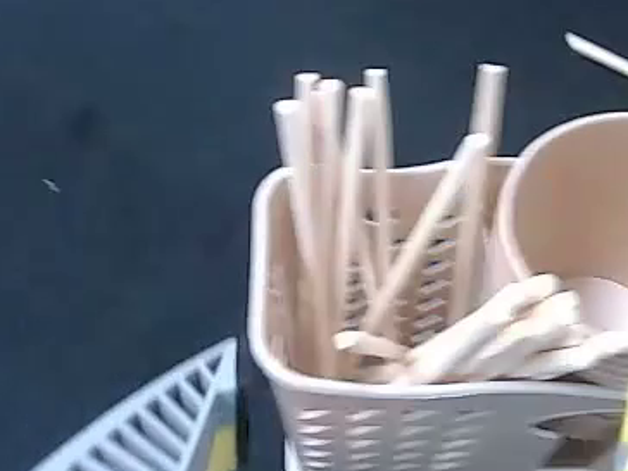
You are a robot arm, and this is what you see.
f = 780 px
depth to point (x=182, y=87):
17.5 inches
depth reading for point (x=566, y=28):
18.1 inches
point (x=263, y=444) camera depth:
14.0 inches
distance from camera to point (x=163, y=211):
16.1 inches
